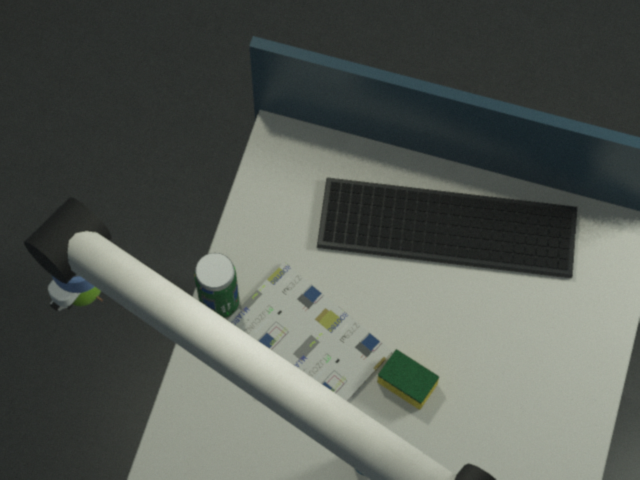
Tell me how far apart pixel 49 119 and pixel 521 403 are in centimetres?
167.9

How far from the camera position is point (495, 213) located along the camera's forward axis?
262.5cm

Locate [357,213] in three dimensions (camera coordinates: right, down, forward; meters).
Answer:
(0.064, -0.045, 2.625)

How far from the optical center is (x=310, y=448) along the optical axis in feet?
8.124

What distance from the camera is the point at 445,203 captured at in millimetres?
2633

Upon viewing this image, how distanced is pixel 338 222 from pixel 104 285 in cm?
76.5

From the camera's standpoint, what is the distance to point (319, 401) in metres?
1.752

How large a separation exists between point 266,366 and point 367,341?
0.761m

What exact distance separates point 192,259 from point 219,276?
1159 mm

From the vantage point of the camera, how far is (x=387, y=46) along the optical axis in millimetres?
3829

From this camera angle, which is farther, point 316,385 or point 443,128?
point 443,128

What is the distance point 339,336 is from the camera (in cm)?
254.3

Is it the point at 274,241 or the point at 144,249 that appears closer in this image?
the point at 274,241

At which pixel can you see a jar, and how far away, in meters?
(217,284), 2.441 meters

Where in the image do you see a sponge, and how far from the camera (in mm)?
[408,379], 2482 mm

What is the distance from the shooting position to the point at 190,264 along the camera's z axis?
3592mm

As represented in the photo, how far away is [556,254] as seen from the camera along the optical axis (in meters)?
2.595

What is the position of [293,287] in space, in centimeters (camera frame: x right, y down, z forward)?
(-4.4, 8.0, 257.8)

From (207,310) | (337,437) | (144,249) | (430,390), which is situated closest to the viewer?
(337,437)
